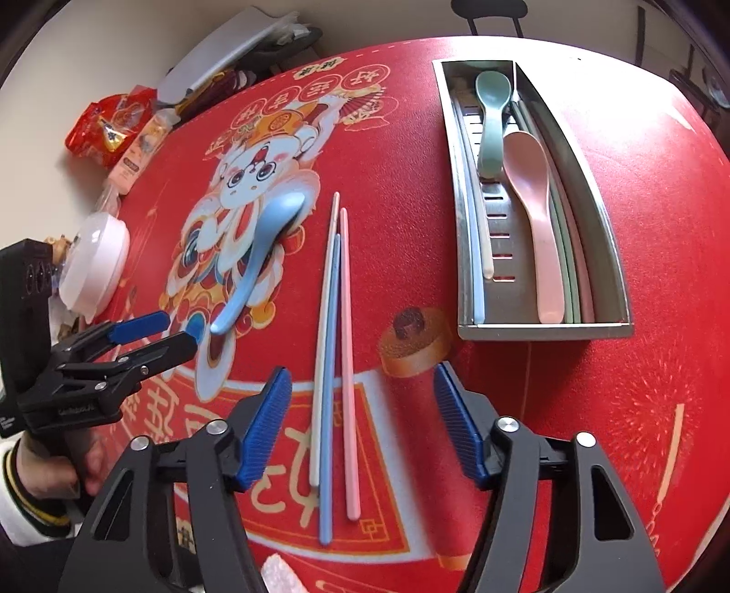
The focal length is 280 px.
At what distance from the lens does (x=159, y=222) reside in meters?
0.364

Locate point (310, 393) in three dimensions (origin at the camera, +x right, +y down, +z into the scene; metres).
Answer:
(-0.033, 0.061, 0.183)

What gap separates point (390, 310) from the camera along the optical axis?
18.2cm

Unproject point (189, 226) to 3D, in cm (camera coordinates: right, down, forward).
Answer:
(-22.4, -10.1, 31.3)

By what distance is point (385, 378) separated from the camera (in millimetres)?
169

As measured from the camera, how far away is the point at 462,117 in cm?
21.5

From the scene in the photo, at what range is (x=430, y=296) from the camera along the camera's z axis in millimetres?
176

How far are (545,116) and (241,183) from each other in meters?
0.328

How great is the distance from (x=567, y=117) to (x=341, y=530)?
40.6cm

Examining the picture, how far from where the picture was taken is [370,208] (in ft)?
0.706

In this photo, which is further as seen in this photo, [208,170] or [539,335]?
[208,170]

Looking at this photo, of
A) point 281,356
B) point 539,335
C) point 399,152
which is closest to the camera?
point 539,335

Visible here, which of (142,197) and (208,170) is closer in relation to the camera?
(208,170)

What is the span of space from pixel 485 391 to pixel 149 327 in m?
0.263

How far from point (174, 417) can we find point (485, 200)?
0.341 meters

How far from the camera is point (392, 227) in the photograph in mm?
202

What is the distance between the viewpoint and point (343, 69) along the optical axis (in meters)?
0.331
